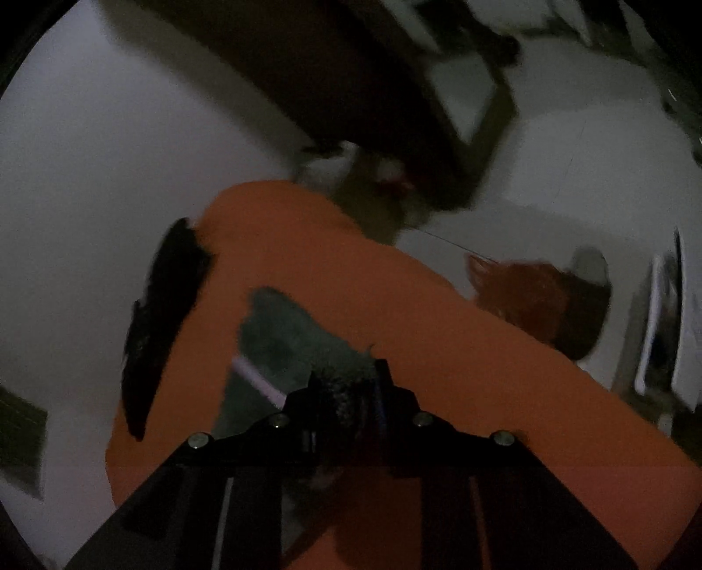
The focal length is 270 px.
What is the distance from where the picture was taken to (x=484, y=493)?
1.87 inches

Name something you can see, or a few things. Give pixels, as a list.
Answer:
- black garment (162,325)
- white wall (110,154)

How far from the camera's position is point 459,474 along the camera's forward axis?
56 millimetres

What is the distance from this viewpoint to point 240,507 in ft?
0.148

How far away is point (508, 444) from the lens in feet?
0.204

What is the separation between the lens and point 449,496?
0.049 m
